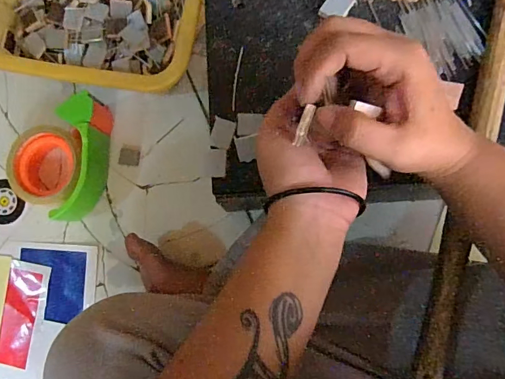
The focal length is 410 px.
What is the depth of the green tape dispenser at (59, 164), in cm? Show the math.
Edge pixels: (75, 93), (74, 221)
True size ≈ 15.3 cm
Apparent size = √((75 − 74)² + (221 − 93)²) = 128 px
Depth = focal length × true size / apparent size = 410 × 15.3 / 128 = 49.0 cm
